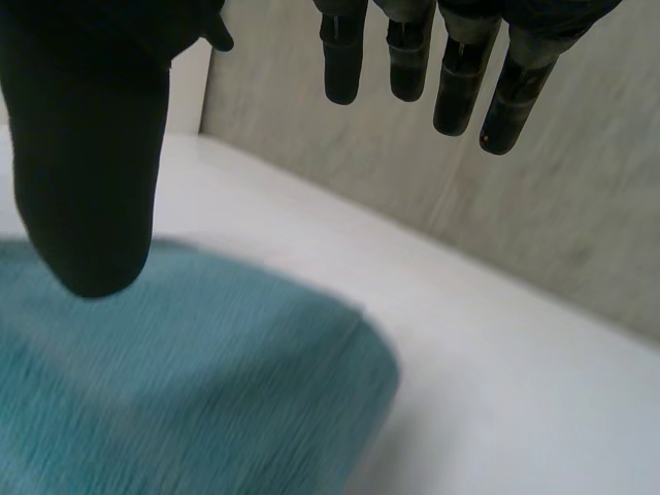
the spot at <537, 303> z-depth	55 centimetres
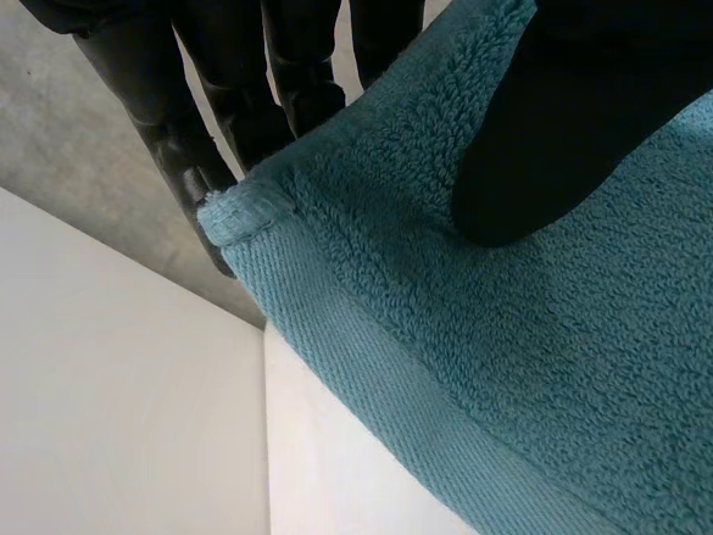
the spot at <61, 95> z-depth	50 centimetres
